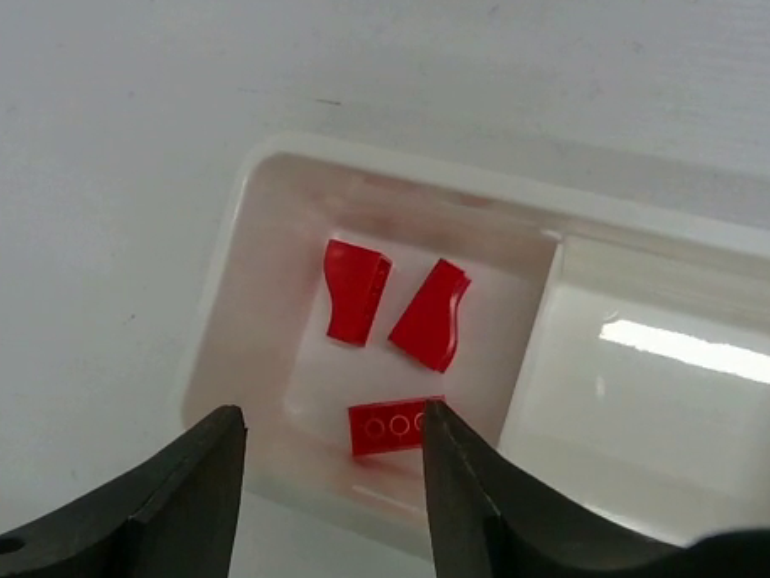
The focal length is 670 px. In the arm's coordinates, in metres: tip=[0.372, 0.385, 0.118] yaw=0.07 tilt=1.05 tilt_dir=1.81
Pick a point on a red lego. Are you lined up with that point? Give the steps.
Red lego: pixel (425, 331)
Going straight down, the gripper lands at: (401, 422)
Error right in the image ≈ 0.008 m
Error up in the image ≈ 0.030 m
Image right, in the arm's axes = (cos(yaw), sin(yaw)) = (cos(0.07), sin(0.07)) = (0.998, 0.070)
Image up, in the arm's axes = (-sin(yaw), cos(yaw)) = (-0.070, 0.998)
Move = error right × image right + error up × image up = 0.008 × (0.998, 0.070) + 0.030 × (-0.070, 0.998) = (0.006, 0.030) m
Goal = tip + move = (0.372, 0.385) + (0.006, 0.030) = (0.378, 0.415) m
Distance to move = √(0.006² + 0.030²) = 0.031 m
Lined up (within 0.02 m)? 0.031 ≥ 0.02, so no
